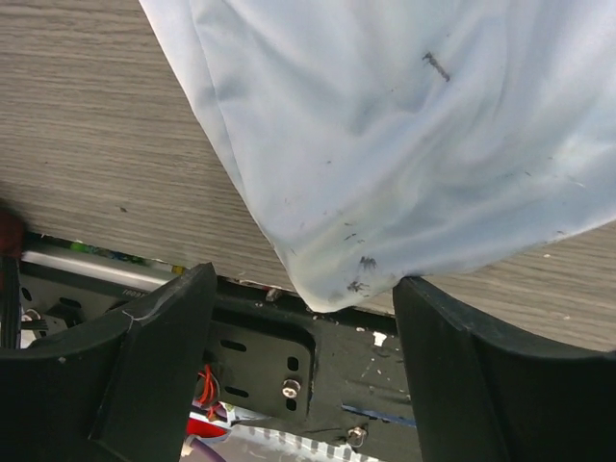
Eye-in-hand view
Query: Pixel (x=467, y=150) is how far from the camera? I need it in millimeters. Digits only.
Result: 128
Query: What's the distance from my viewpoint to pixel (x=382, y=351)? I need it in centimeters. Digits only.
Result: 20
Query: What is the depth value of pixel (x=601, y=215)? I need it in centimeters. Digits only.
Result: 13
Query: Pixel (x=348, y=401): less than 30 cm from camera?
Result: Yep.
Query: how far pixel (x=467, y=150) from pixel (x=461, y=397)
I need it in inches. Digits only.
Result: 3
